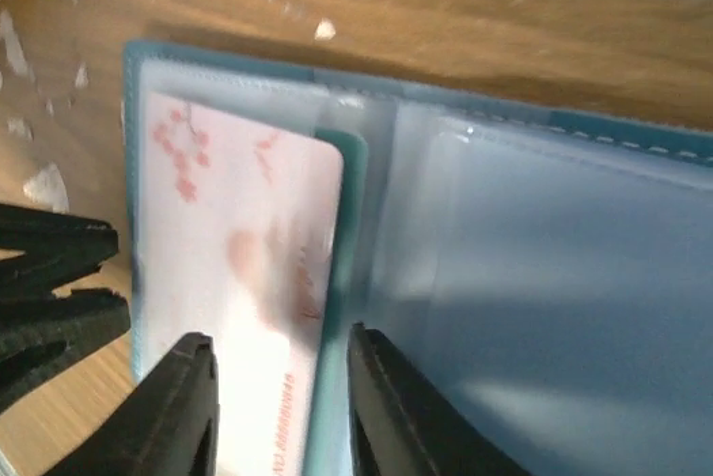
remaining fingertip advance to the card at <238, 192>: 2.2cm.
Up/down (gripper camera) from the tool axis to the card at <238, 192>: Up.
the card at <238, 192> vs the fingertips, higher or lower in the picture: Higher.
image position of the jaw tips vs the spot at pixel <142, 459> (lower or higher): Higher.
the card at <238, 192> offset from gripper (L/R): 0.9cm to the left.
